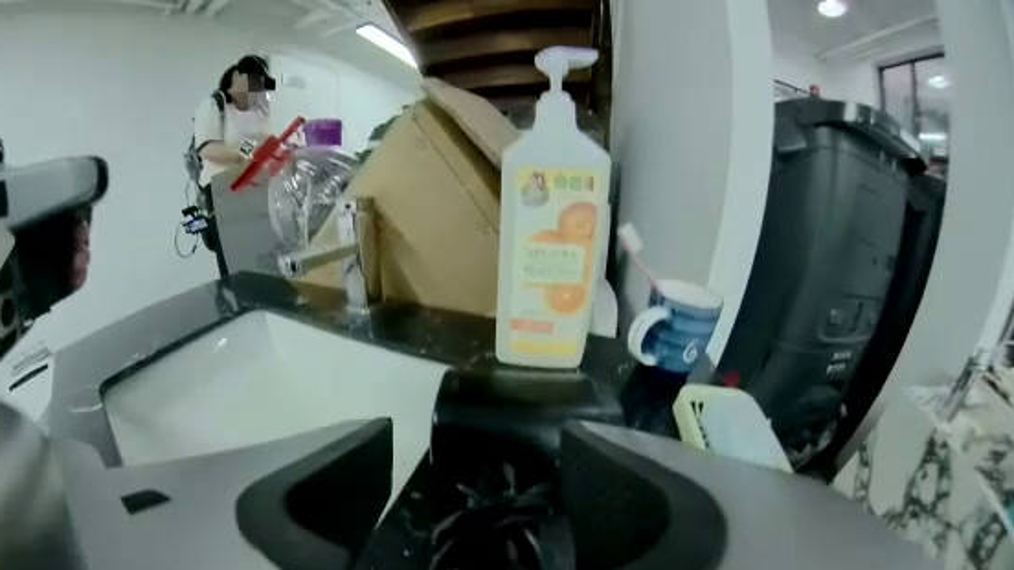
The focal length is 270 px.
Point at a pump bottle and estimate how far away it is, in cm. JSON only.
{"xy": [552, 256], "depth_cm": 24.2}
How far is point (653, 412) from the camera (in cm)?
22.3
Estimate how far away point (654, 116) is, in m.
0.800
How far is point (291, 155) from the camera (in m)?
0.444
